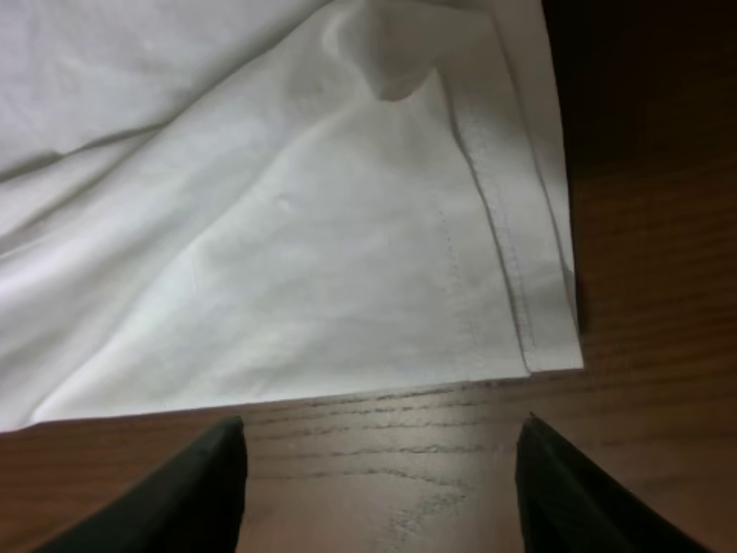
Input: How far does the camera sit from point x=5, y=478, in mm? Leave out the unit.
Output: 240
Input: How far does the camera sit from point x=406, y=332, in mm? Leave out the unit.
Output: 178
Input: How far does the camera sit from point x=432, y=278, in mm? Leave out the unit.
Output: 169
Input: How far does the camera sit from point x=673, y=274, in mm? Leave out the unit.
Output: 154
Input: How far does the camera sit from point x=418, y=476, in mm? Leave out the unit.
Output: 197
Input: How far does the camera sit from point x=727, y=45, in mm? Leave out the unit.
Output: 133
